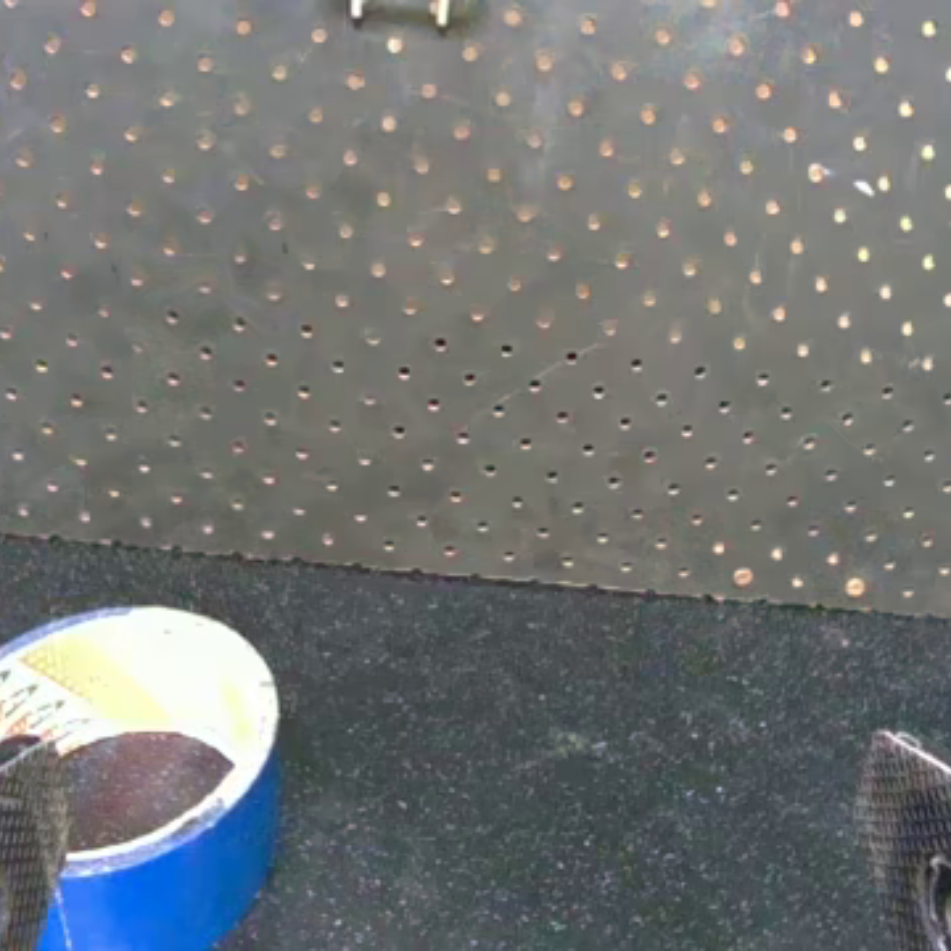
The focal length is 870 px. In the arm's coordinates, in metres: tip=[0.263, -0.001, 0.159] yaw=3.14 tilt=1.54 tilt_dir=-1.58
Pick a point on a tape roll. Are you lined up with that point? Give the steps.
Tape roll: pixel (114, 754)
Spot straight below the gripper: below the image
Error right in the image ~ -0.099 m
Error up in the image ~ 0.126 m
Image right, in the arm's axes = (cos(yaw), sin(yaw)) = (cos(3.14), sin(3.14)) = (-1.000, 0.002)
Image up, in the arm's axes = (-sin(yaw), cos(yaw)) = (-0.002, -1.000)
Move = error right * image right + error up * image up = -0.099 * (-1.000, 0.002) + 0.126 * (-0.002, -1.000) = (0.099, -0.126) m
New position = tip + move = (0.263, -0.001) + (0.099, -0.126) = (0.362, -0.127) m
Length of the move = sqrt(0.099**2 + (-0.126)**2) = 0.160 m
Lined up (within 0.02 m)? 0.160 >= 0.02, so no
